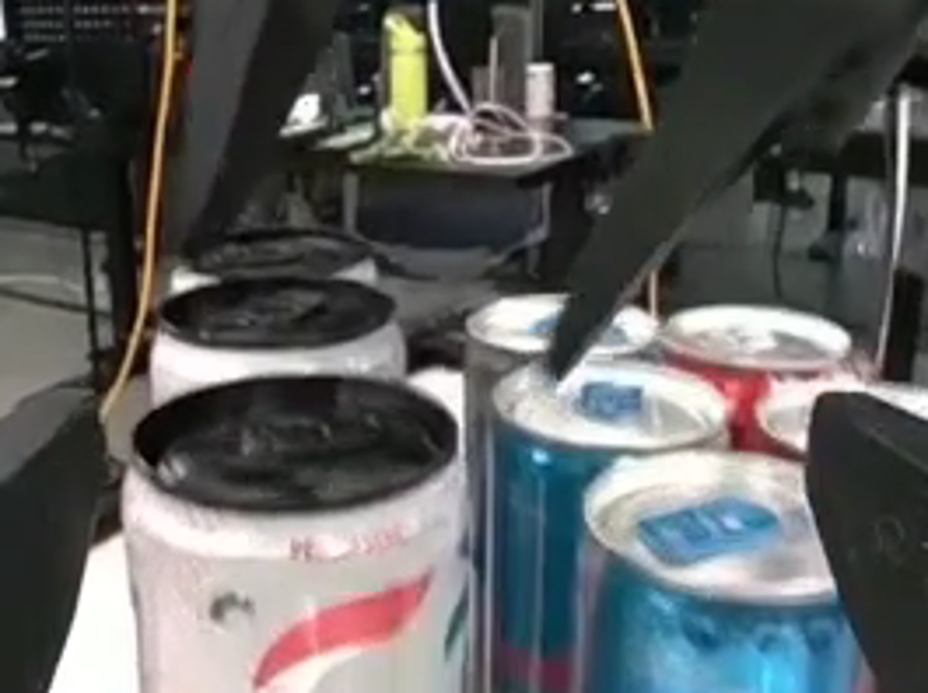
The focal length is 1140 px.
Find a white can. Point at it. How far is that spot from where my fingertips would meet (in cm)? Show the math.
Where the fingertips would meet: pixel (448, 436), depth ~ 11.0 cm
White can: pixel (299, 596), depth ~ 16.7 cm
Ahead = object depth - fingertip depth = 16.7 - 11.0 = 5.7 cm
Right of the fingertips ~ -1.7 cm
Down from the fingertips ~ 3.4 cm
Total distance = sqrt(ahead**2 + right**2 + down**2) = sqrt(5.7**2 + (-1.7)**2 + 3.4**2) = 6.9 cm
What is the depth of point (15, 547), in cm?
8.6
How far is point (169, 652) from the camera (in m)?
0.174
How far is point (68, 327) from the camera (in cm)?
344.5
